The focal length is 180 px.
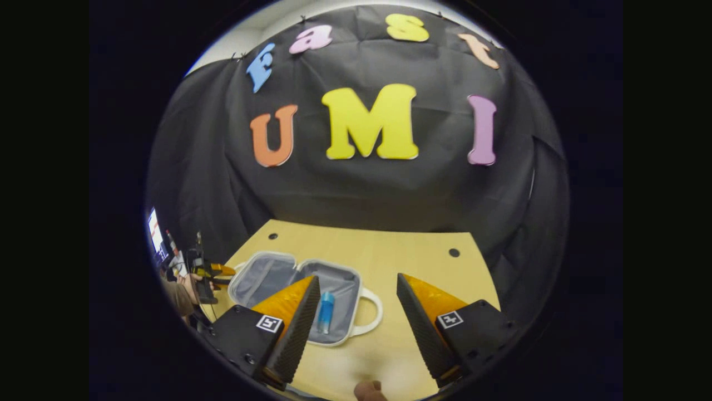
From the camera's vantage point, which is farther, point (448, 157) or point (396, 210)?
point (396, 210)

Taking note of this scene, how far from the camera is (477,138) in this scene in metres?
0.499

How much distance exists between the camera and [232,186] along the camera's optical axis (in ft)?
2.974

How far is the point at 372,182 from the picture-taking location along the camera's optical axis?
0.696 m

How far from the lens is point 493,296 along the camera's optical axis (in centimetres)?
42.6

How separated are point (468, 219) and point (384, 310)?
574 millimetres

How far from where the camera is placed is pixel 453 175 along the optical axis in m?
0.607

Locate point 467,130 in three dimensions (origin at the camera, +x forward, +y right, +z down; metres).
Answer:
(0.493, 0.415, -0.355)

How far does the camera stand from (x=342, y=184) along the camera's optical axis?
29.00 inches

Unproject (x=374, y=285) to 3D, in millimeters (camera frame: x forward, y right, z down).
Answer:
(557, 70, 252)

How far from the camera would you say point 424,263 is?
62.7 centimetres

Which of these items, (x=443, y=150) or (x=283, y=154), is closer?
(x=443, y=150)

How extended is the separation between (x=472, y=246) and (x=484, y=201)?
0.759ft

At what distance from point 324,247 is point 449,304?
69.5 centimetres

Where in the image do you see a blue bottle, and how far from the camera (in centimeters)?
(326, 313), 41.6 centimeters

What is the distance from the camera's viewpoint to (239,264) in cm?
60.5

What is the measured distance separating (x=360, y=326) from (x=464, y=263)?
1.551ft
